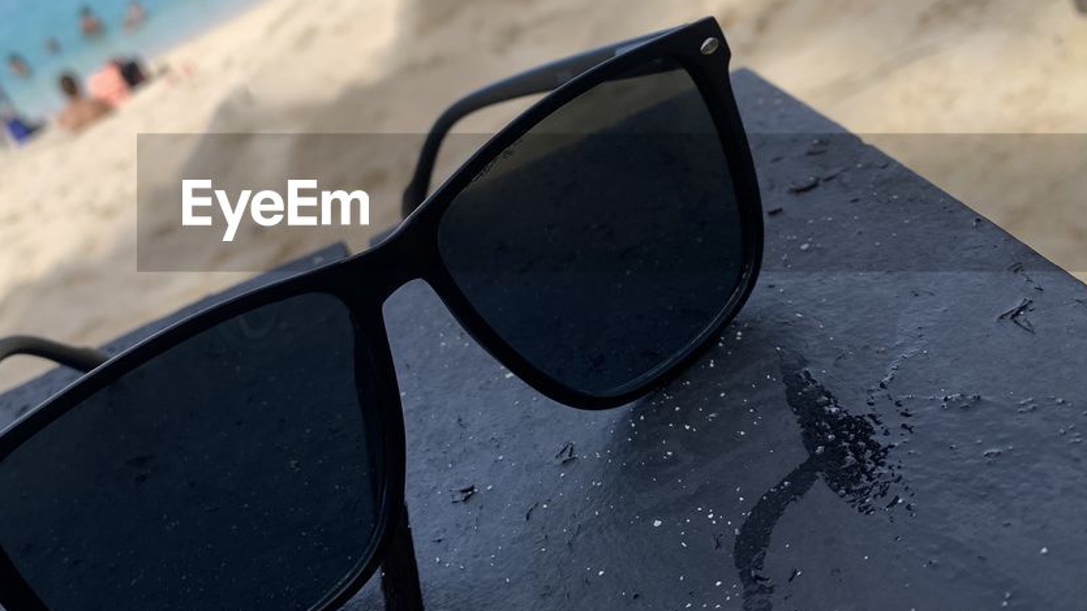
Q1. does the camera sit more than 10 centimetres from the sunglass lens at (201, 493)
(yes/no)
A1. yes

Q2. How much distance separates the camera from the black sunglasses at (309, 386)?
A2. About 22.2 centimetres from the camera.

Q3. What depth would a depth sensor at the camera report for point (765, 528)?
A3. Approximately 19.1 centimetres.

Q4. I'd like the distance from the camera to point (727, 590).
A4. Close to 18.6 centimetres.

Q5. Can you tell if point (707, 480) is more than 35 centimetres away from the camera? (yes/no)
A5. no

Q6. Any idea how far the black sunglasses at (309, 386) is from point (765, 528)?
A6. Approximately 6.9 centimetres.

